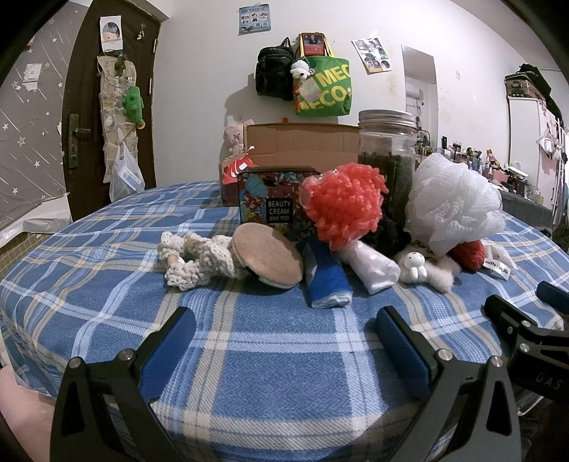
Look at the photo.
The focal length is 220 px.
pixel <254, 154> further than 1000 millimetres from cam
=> No
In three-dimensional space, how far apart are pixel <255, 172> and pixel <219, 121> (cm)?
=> 133.3 centimetres
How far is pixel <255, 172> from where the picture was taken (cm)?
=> 16.9 centimetres
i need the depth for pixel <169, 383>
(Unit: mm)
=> 72 millimetres
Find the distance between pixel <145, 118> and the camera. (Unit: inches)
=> 42.3 inches
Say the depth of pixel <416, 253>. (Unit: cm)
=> 13.8 centimetres
